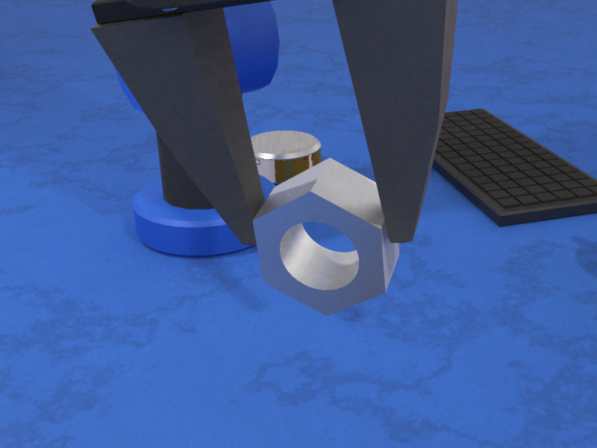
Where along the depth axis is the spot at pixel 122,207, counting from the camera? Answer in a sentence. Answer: I'd estimate 81.7cm.
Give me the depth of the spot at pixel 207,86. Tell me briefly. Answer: 22.0cm or so.
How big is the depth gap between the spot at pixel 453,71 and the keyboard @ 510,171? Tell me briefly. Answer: Roughly 42.8cm.
